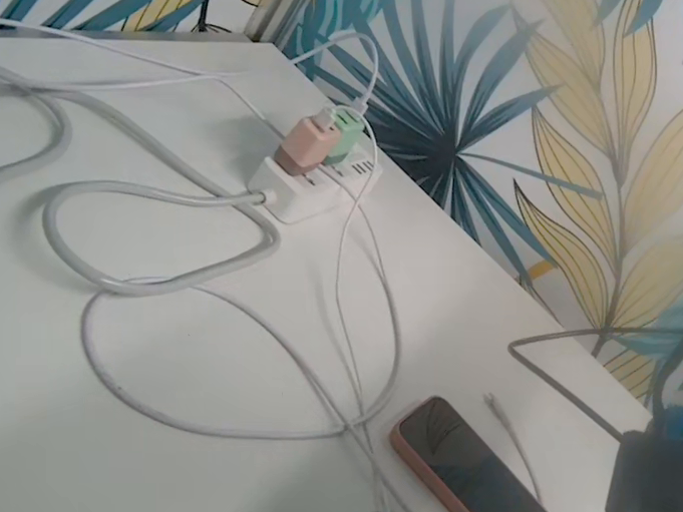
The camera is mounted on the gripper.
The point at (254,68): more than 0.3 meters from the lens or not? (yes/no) Yes.
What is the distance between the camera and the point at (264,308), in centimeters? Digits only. 55.4
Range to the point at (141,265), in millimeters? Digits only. 526
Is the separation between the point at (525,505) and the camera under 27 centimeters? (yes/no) No.
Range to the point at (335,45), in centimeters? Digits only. 92.2
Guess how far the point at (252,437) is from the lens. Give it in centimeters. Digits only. 46.0
